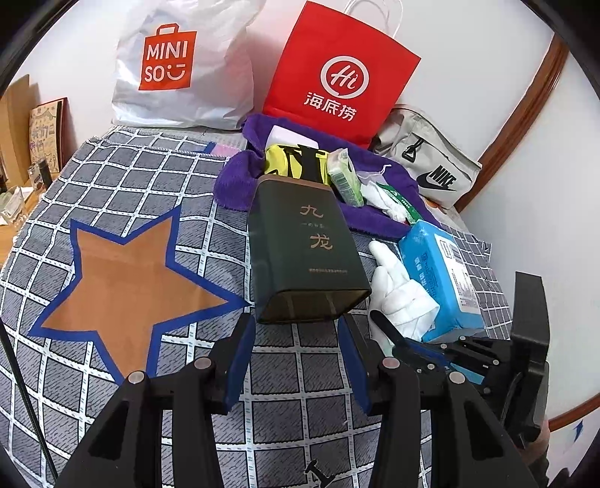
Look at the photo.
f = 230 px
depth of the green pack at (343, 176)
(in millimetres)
275 mm
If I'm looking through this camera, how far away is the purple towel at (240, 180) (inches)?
8.8 in
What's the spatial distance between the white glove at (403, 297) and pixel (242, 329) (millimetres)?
184 mm
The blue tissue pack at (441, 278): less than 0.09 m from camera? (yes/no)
no
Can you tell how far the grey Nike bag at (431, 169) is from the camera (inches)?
17.1 in
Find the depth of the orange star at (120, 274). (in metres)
0.154 m
